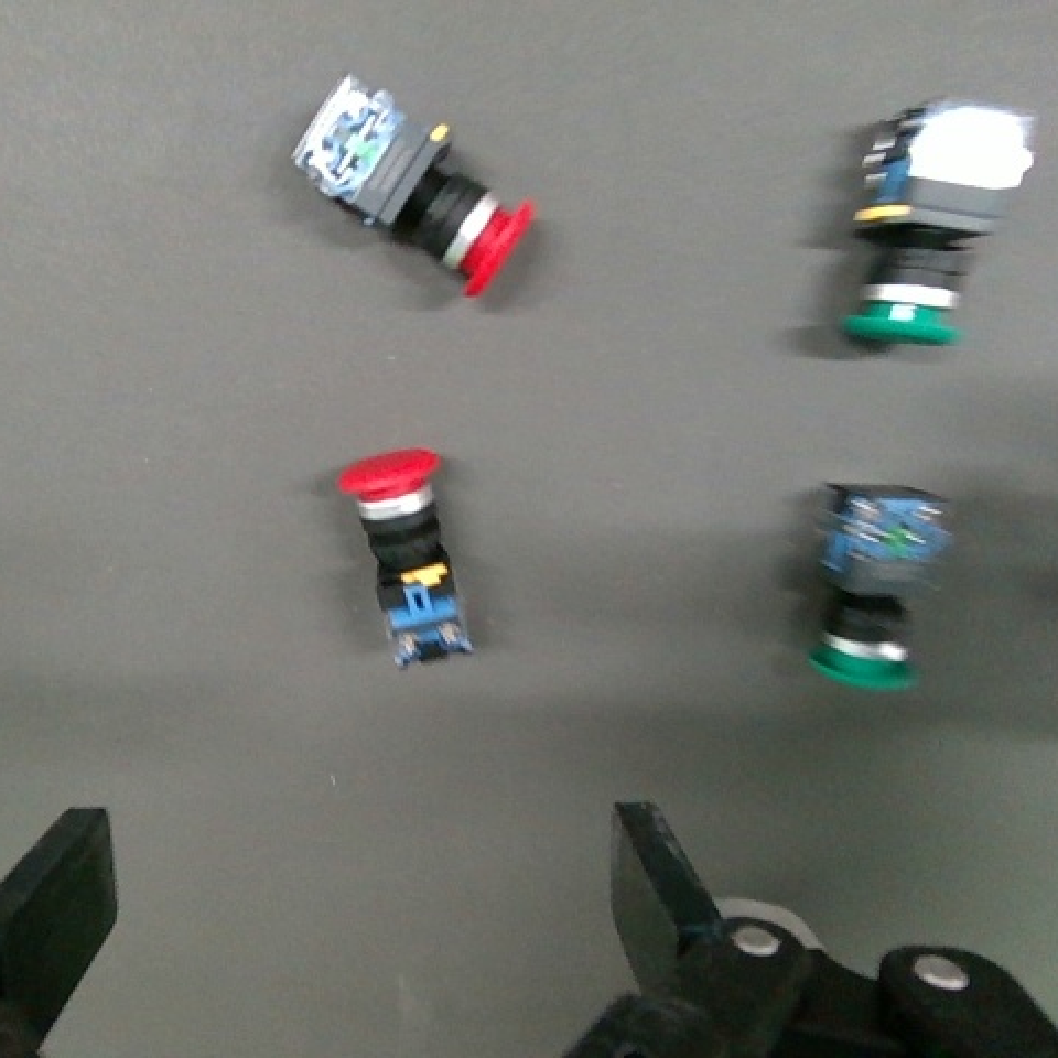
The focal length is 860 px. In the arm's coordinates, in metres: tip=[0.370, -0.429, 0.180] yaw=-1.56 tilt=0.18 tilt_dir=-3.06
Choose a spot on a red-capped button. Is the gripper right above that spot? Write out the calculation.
Red-capped button: at (406, 554)
Going straight down, the gripper lands at: (385, 591)
Gap right in the image ≈ 0.008 m
Gap up in the image ≈ 0.014 m
Image right, in the arm's axes = (cos(yaw), sin(yaw)) = (cos(-1.56), sin(-1.56)) = (0.011, -1.000)
Image up, in the arm's axes = (-sin(yaw), cos(yaw)) = (1.000, 0.011)
Move = gap right × image right + gap up × image up = 0.008 × (0.011, -1.000) + 0.014 × (1.000, 0.011) = (0.014, -0.008) m
Goal = tip + move = (0.370, -0.429) + (0.014, -0.008) = (0.384, -0.437) m
Distance to move = √(0.014² + (-0.008)²) = 0.016 m
Lined up (within 0.02 m)? 0.016 < 0.02, so yes
